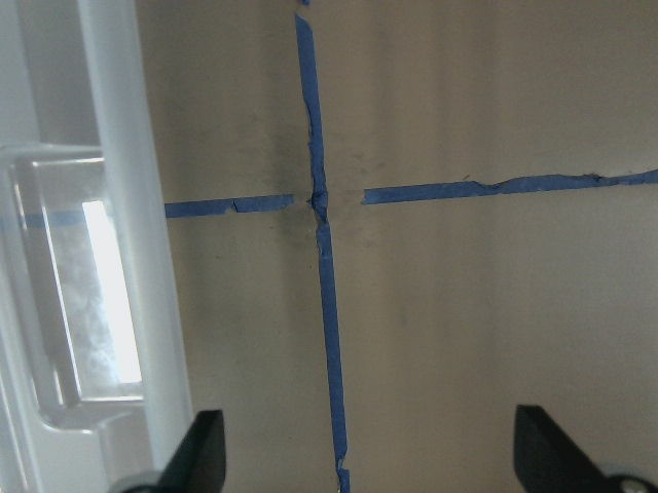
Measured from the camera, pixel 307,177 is 12.2 inches away.
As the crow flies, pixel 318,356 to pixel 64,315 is 7.3 inches.
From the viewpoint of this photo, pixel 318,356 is 13.3 inches away.
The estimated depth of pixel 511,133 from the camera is 11.7 inches.
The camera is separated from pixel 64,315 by 13.5 inches.
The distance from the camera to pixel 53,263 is 13.2 inches.
